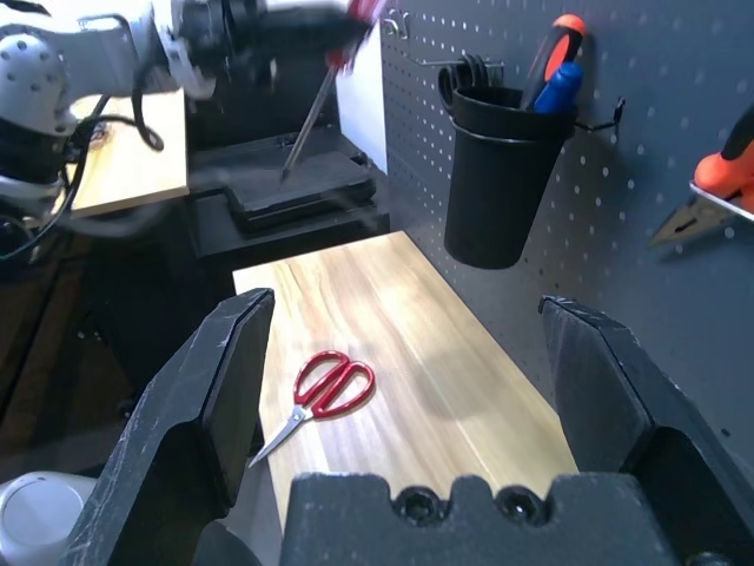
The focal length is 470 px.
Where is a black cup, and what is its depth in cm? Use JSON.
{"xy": [509, 146], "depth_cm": 28.4}
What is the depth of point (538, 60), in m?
0.313
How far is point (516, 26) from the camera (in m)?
0.384
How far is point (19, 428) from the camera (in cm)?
127.6
